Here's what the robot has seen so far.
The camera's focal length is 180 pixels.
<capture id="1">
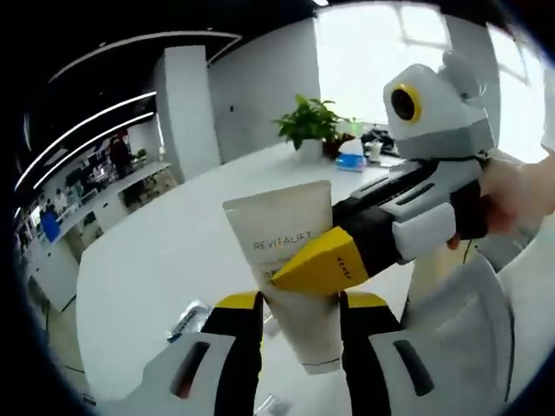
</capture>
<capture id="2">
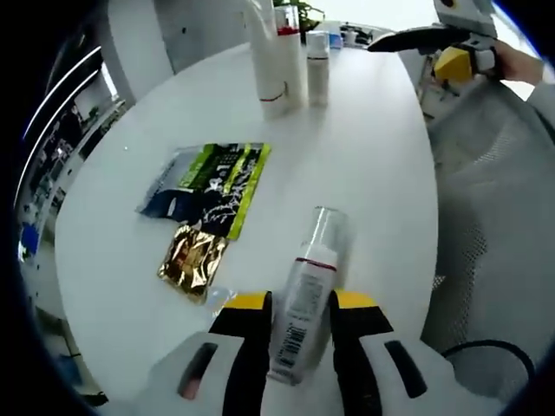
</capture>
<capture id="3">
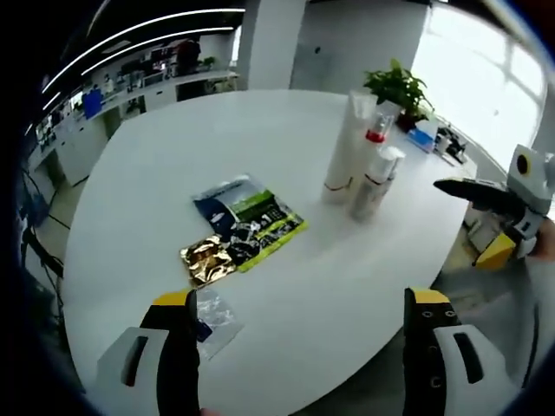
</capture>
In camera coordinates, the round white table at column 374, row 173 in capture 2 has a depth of 0.18 m.
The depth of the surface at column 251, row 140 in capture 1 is 2.89 m.
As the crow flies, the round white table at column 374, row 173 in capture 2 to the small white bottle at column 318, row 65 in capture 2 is 0.16 m.
